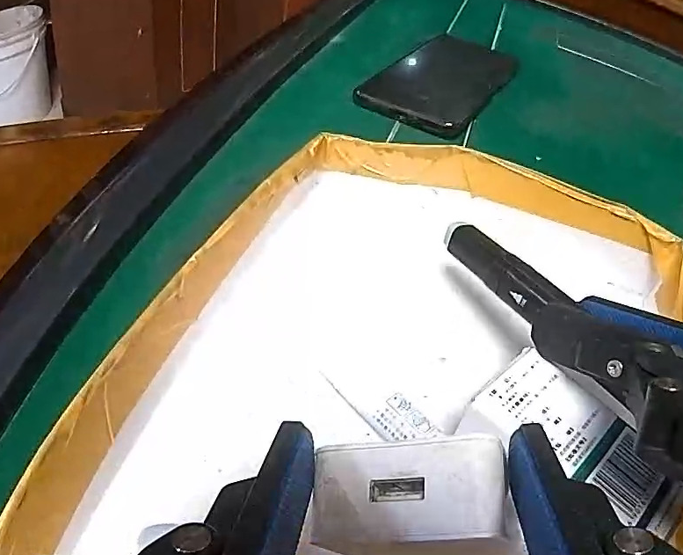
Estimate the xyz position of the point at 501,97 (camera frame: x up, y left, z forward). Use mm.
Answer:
(137, -117, 377)

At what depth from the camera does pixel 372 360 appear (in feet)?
0.617

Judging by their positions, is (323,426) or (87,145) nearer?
(323,426)

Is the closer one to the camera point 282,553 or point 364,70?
point 282,553

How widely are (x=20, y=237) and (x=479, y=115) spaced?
541 mm

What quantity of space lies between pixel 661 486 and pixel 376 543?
0.306 ft

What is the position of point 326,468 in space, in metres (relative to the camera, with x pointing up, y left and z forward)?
(-0.042, 0.004, 0.115)

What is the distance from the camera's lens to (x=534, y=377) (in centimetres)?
16.0

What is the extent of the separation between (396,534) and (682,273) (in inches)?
6.97

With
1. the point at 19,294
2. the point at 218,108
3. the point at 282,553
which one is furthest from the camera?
the point at 218,108

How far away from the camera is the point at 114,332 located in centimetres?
19.9

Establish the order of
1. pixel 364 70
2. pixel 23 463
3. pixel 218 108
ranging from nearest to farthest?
pixel 23 463, pixel 218 108, pixel 364 70

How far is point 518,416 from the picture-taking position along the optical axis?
152mm

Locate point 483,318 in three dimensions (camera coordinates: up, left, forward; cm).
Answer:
(-1.6, -5.5, 20.6)

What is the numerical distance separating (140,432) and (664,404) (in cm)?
14.6

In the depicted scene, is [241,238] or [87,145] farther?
[87,145]

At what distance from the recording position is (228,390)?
0.567 feet

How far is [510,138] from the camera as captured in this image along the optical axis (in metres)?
0.335

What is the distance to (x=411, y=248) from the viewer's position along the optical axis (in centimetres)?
22.7

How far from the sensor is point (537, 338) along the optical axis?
0.164 metres

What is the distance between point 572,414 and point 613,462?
0.065 feet

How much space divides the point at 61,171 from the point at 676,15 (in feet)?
4.265

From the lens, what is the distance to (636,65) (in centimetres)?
50.3
